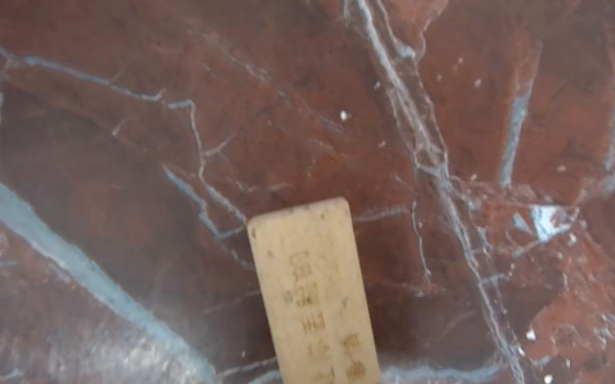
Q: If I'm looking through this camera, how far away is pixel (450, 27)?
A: Along the camera's viewing axis, pixel (450, 27) is 4 inches out.
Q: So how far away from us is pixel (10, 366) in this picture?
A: The distance between the camera and pixel (10, 366) comes out to 4 inches.
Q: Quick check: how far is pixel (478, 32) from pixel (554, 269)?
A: Pixel (478, 32) and pixel (554, 269) are 3 inches apart.
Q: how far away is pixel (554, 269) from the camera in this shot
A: The range from the camera to pixel (554, 269) is 4 inches.
